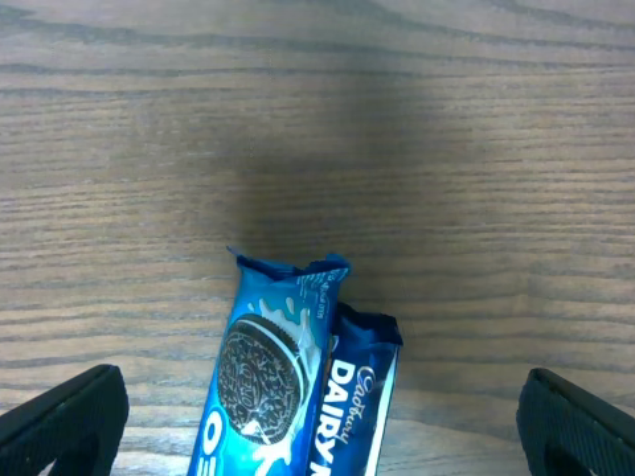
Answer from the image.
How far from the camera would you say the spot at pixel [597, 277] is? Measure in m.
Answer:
It's roughly 0.215 metres from the lens.
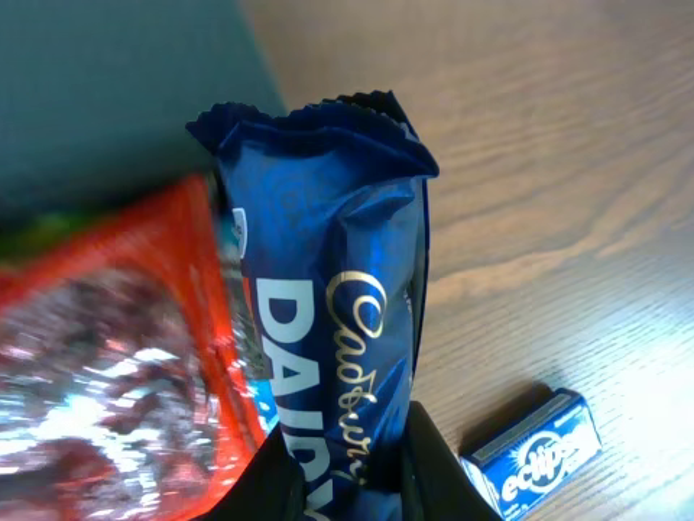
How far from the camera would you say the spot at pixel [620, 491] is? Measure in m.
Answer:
It's roughly 0.296 metres from the lens.
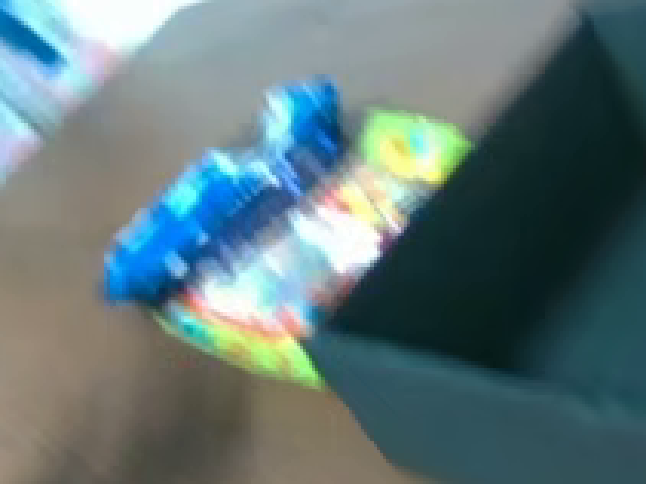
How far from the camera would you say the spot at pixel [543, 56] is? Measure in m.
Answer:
It's roughly 0.401 metres from the lens.
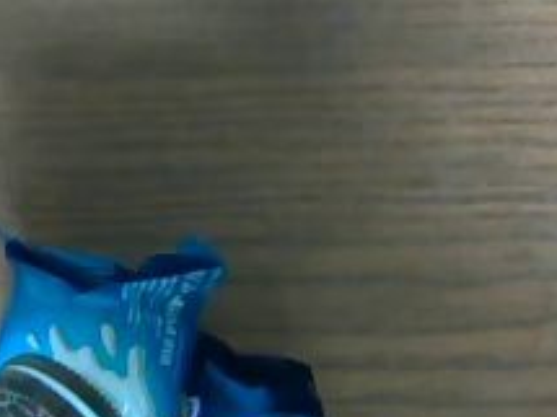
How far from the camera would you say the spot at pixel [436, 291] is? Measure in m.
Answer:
It's roughly 0.227 metres from the lens.
